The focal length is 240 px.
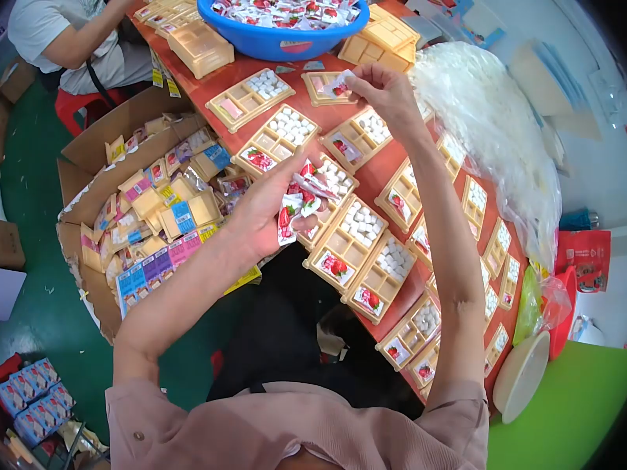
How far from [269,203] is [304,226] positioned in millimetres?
52

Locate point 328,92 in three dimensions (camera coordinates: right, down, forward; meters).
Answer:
(0.026, -0.212, 0.315)

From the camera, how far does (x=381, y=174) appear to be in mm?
394

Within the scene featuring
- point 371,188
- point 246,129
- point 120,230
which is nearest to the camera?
point 246,129

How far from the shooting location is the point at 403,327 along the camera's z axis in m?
0.37

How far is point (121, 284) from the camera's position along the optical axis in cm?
42.8

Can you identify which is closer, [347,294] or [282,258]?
[347,294]

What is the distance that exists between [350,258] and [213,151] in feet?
1.25

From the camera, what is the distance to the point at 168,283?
23.4cm

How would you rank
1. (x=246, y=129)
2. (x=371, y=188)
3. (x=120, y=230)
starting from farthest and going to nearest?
(x=120, y=230) → (x=371, y=188) → (x=246, y=129)

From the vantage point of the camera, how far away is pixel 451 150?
433mm

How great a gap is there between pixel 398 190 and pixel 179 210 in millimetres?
442

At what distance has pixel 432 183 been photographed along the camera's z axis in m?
0.27

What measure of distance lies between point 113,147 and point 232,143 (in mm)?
698

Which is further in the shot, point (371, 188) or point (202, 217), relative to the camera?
point (202, 217)

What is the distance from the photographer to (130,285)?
0.43 m

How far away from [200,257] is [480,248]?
1.797 ft

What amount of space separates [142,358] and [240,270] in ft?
0.59

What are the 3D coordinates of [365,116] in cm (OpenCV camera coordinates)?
(9.7, -21.2, 39.0)

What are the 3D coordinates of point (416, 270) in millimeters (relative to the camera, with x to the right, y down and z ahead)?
(185, 63, 399)

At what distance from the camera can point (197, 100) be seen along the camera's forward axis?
1.093ft

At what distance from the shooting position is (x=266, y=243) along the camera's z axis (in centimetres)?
24.4

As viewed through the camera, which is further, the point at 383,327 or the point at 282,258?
the point at 282,258
